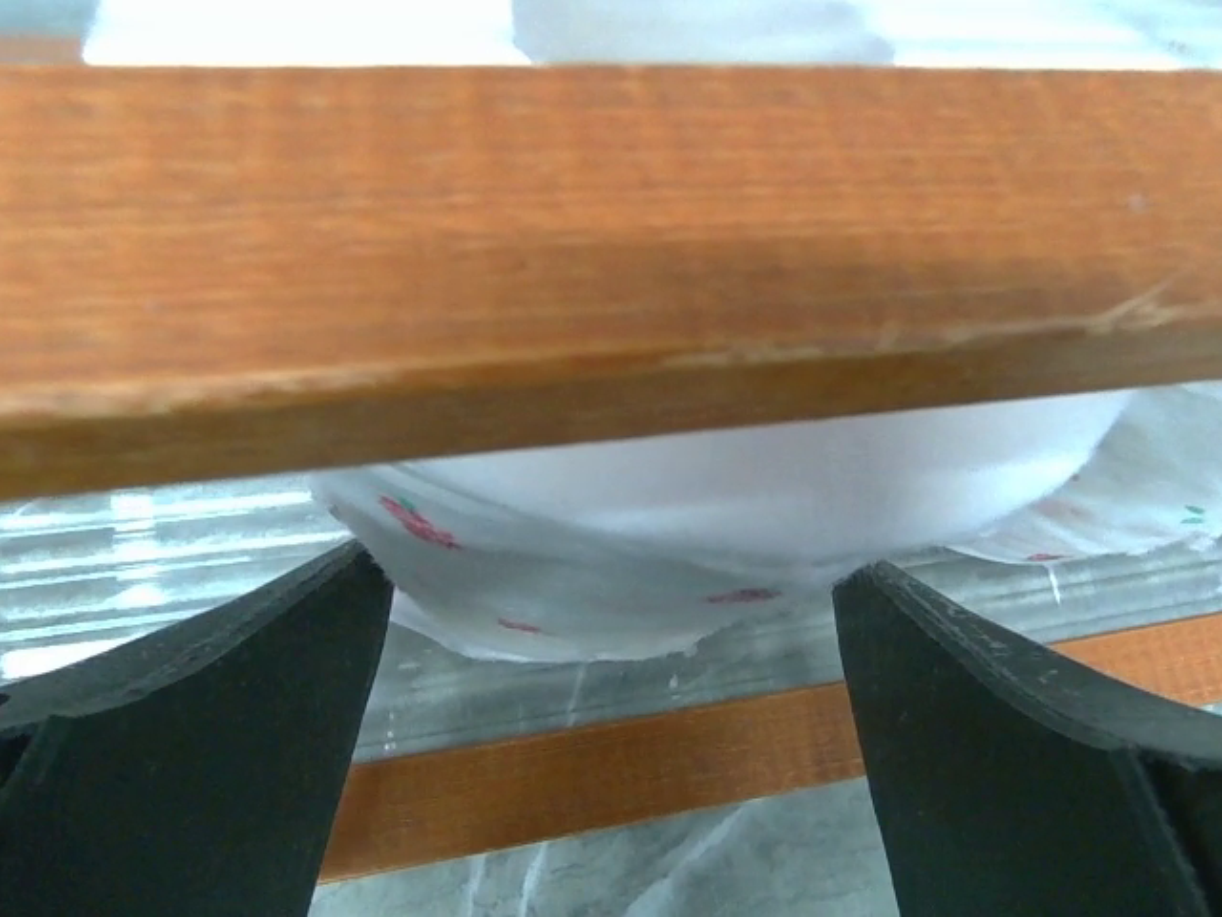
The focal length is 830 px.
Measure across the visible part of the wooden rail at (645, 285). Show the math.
Real size ≈ 2.0 cm
Edge pixels: (645, 69), (645, 432)
Apparent size = 432 − 69 = 363 px
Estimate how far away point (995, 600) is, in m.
0.212
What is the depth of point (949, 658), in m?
0.094
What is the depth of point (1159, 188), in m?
0.049
